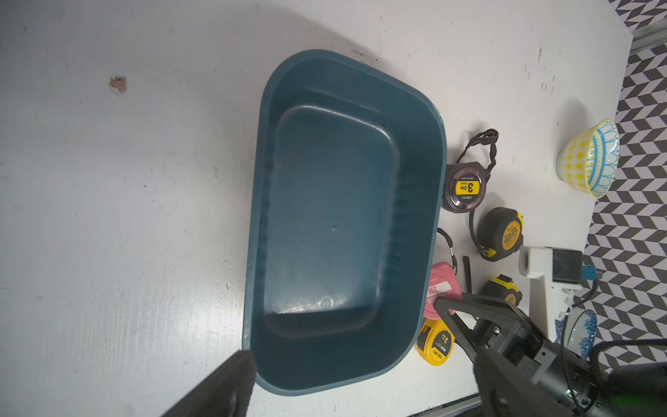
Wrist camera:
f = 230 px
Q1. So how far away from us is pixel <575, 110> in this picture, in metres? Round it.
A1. 0.46 m.

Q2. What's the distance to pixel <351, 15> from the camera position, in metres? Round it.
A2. 0.25 m.

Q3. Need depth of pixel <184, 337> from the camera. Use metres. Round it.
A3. 0.21 m.

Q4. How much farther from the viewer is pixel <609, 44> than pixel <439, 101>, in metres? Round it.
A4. 0.18 m.

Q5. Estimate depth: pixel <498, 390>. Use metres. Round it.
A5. 0.07 m.

